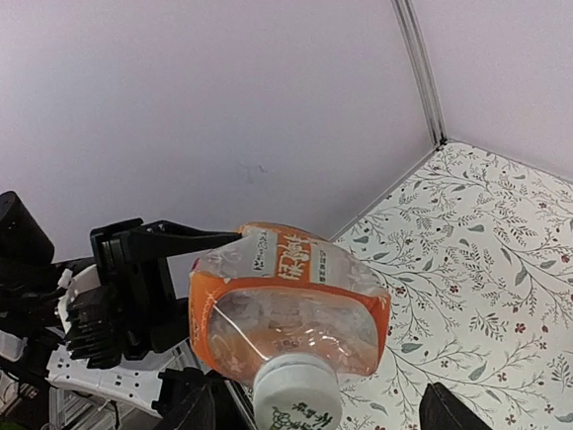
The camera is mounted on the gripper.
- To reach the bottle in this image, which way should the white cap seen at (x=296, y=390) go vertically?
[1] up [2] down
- [1]
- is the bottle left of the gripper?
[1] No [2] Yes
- [2]
